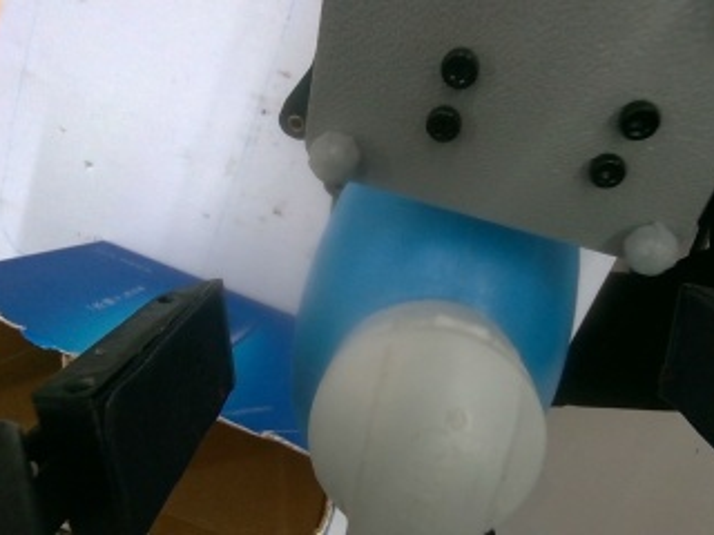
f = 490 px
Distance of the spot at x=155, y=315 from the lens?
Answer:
That's 8.6 cm.
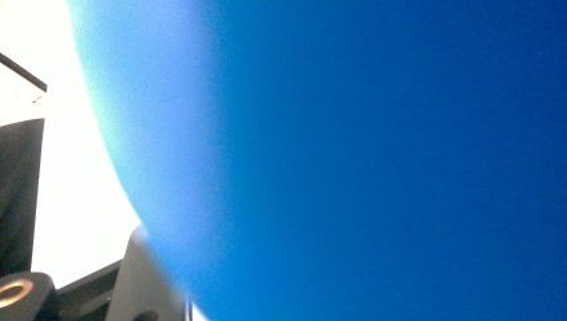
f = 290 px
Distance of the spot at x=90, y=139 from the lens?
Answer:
That's 20.8 cm.
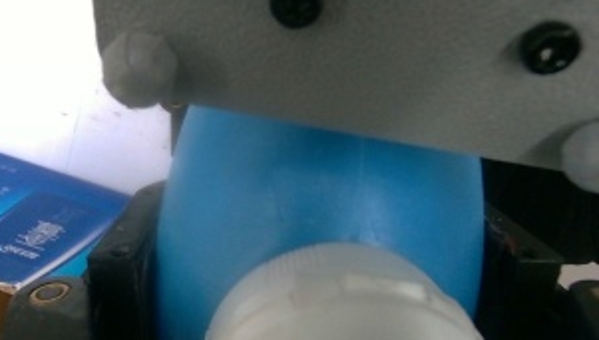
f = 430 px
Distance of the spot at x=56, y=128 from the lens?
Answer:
That's 34.6 cm.
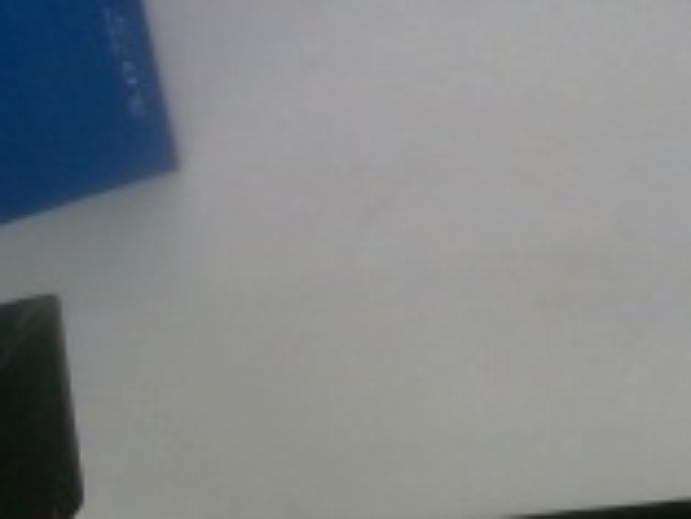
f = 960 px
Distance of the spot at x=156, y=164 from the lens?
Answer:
That's 30.9 cm.
